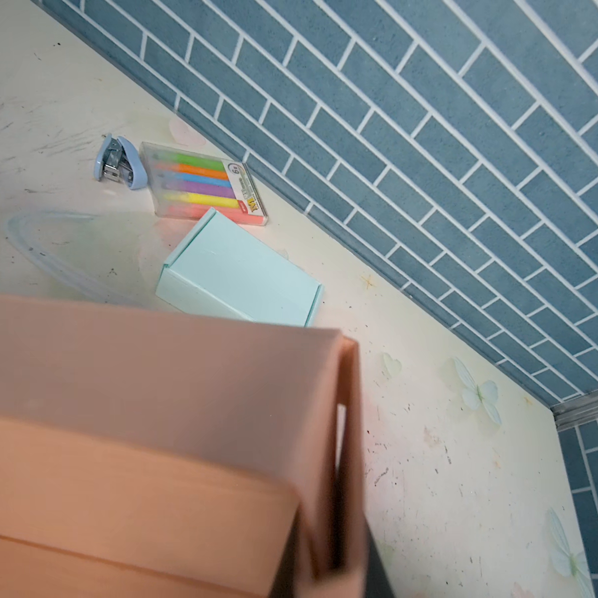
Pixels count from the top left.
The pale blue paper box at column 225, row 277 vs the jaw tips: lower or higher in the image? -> In the image, the pale blue paper box at column 225, row 277 appears higher than the jaw tips.
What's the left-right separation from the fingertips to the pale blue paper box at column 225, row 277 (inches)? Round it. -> Just about 4 in to the left.
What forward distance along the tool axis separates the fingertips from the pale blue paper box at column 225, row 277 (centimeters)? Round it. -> Approximately 26 cm.
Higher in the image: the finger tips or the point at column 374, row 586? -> The finger tips are higher in the image.
